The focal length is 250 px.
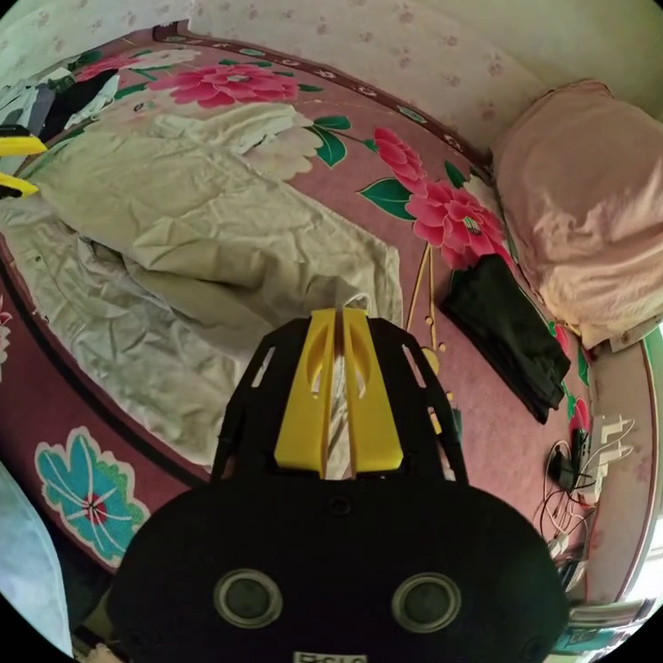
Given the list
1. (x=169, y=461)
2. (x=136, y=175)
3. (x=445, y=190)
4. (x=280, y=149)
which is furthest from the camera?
(x=445, y=190)

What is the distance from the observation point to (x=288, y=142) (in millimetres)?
565

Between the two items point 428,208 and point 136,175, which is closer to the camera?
point 136,175

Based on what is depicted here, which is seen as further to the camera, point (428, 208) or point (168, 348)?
point (428, 208)

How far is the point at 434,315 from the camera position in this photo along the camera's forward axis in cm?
49.5

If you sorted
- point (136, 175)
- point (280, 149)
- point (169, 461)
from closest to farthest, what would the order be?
point (169, 461)
point (136, 175)
point (280, 149)

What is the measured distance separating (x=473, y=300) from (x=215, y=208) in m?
0.56

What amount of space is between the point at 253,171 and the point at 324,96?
0.77 meters

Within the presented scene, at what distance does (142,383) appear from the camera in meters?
0.27

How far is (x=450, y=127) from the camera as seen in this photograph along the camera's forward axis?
3.752 ft

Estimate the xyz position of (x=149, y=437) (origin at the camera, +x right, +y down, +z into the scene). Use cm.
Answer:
(-23.1, 13.8, 25.5)

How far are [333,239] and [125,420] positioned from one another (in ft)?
1.50

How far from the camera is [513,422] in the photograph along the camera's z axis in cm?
46.1

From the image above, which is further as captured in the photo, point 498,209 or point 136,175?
point 498,209

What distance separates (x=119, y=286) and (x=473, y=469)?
671mm

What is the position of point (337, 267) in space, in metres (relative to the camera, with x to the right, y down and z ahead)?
(0.010, -0.115, 0.442)

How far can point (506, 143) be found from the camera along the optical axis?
903 mm

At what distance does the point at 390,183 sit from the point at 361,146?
0.620 feet

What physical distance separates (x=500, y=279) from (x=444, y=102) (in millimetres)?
1367

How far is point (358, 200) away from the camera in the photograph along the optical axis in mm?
558

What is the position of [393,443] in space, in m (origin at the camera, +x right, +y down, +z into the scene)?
(0.017, 0.031, 0.065)

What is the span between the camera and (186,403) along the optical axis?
28.0 centimetres

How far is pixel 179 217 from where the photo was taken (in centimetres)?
36.4
